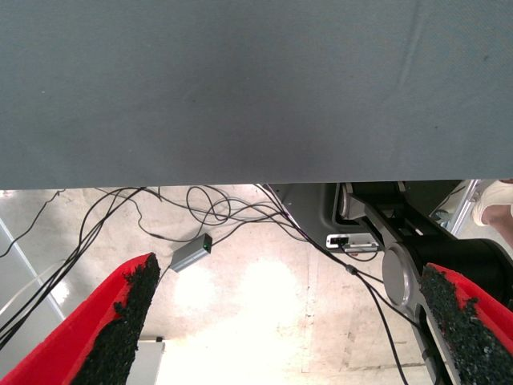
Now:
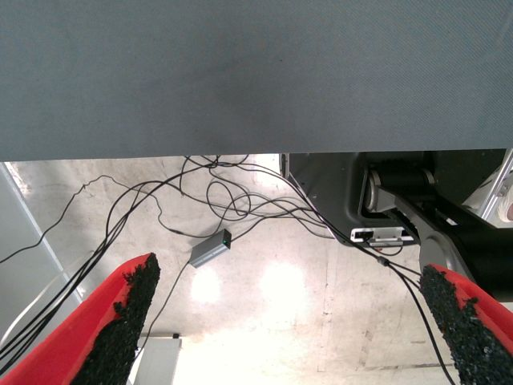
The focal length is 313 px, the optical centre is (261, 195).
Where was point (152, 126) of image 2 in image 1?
[76, 160]
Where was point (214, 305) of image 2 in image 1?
[197, 308]
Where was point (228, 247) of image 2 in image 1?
[208, 251]
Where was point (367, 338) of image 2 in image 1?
[350, 339]
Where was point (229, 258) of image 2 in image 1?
[211, 262]
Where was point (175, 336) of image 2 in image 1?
[158, 339]
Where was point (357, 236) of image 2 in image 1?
[332, 242]
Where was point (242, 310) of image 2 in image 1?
[225, 313]
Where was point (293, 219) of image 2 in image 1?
[274, 223]
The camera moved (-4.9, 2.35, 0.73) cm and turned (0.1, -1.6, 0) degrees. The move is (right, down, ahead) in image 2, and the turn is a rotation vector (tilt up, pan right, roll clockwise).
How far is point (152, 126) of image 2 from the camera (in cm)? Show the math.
Match in image 1: (76, 160)
Lens distortion: small
Corrected for the turn = (76, 160) rotated by (-0.1, 1.6, 0) degrees = (88, 161)
Disparity in x = 88 - 152 = -64 px
Pixels from centre = 88 - 261 = -173 px
Depth = (focal length * move right - pixels from centre * move ahead) / disparity = (313 * (-4.9) - (-173) * 0.73) / (-64) = (-1533.7 - (-126.29)) / (-64) = -1407.41 / (-64) = 22.0 cm
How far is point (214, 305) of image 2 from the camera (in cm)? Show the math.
Match in image 1: (197, 308)
Lens distortion: small
Corrected for the turn = (197, 308) rotated by (-0.1, 1.6, 0) degrees = (206, 308)
Disparity in x = 206 - 214 = -8 px, too small to triangulate
Depth by eye: about 177.1 cm
